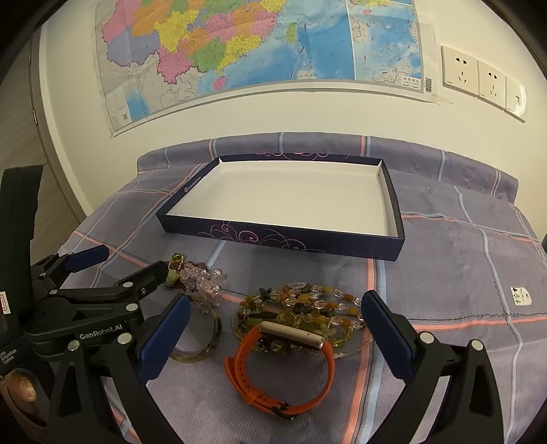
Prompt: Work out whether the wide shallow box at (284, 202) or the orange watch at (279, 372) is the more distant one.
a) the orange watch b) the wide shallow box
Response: b) the wide shallow box

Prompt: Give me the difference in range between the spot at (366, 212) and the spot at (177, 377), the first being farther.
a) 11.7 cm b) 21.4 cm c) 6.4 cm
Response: a) 11.7 cm

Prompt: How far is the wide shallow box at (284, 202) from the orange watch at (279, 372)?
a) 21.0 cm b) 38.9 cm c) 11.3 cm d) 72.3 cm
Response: a) 21.0 cm

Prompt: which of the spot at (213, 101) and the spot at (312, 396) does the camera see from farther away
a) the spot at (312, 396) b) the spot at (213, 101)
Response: b) the spot at (213, 101)

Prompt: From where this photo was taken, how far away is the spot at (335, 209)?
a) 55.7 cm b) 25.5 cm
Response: b) 25.5 cm

